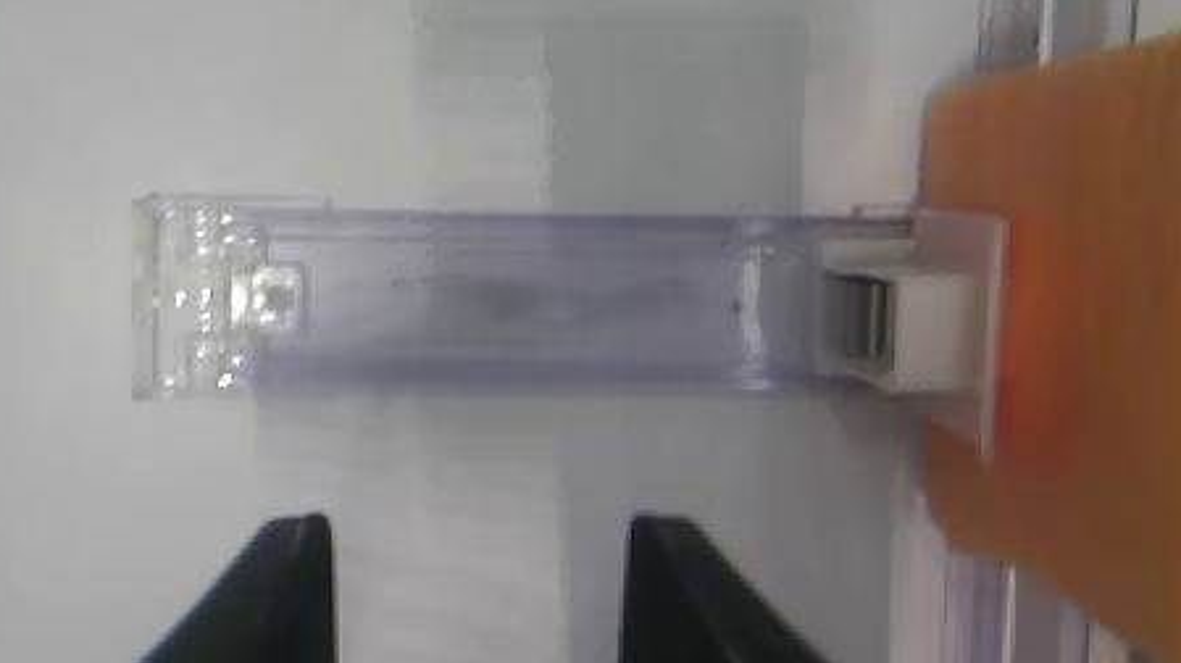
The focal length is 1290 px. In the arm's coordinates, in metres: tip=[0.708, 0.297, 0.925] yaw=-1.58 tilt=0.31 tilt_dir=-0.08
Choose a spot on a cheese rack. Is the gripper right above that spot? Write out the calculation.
Cheese rack: pixel (495, 295)
Spot straight below the gripper: (453, 371)
Gap right in the picture ≈ 0.009 m
Gap up in the picture ≈ 0.016 m
Picture right, in the arm's axes = (cos(yaw), sin(yaw)) = (cos(-1.58), sin(-1.58)) = (-0.009, -1.000)
Picture up, in the arm's axes = (-sin(yaw), cos(yaw)) = (1.000, -0.009)
Move = gap right × picture right + gap up × picture up = 0.009 × (-0.009, -1.000) + 0.016 × (1.000, -0.009) = (0.016, -0.009) m
Target = tip + move = (0.708, 0.297) + (0.016, -0.009) = (0.724, 0.288) m
Length of the move = √(0.016² + (-0.009)²) = 0.018 m
Lined up (within 0.02 m)? 0.018 < 0.02, so yes
